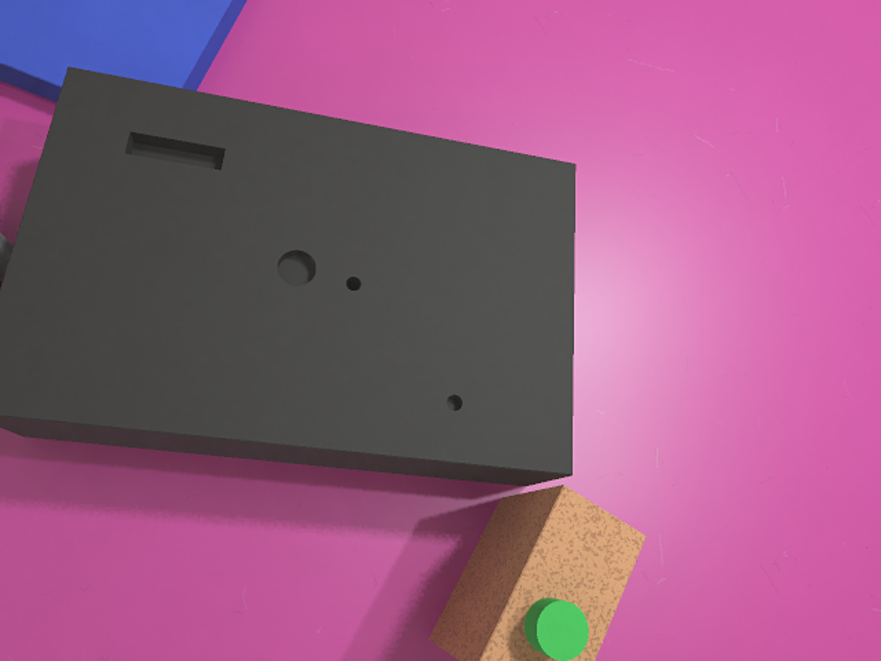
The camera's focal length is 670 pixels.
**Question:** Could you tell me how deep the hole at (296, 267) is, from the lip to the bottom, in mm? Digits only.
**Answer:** 5

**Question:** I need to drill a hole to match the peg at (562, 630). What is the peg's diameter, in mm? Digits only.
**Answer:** 17

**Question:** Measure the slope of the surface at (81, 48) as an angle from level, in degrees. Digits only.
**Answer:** 0

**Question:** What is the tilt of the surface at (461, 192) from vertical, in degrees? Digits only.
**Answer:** 90

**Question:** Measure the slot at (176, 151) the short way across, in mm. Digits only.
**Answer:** 10

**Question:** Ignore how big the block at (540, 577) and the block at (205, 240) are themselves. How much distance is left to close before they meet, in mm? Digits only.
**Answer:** 6

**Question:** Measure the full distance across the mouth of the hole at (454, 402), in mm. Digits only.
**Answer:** 6

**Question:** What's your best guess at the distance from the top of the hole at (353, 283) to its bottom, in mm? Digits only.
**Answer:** 7

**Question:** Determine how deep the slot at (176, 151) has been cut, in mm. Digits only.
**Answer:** 8

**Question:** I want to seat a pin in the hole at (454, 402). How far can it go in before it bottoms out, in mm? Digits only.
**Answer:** 4

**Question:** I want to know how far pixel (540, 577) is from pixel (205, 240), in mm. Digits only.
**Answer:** 166

